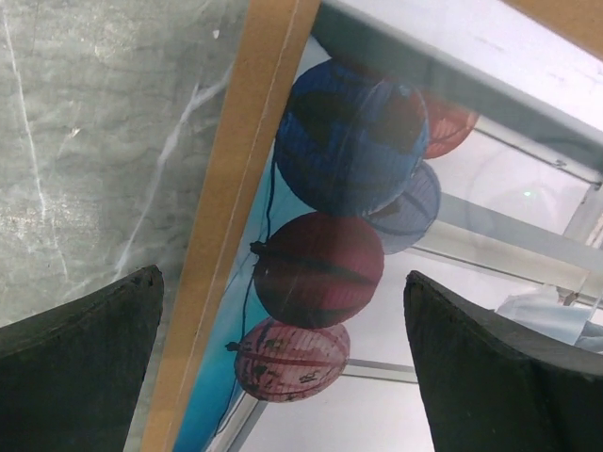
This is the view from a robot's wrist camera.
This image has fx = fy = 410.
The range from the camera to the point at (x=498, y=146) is 19 cm.
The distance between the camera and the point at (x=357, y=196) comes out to 18 cm.
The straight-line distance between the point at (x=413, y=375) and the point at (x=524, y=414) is 18 cm.
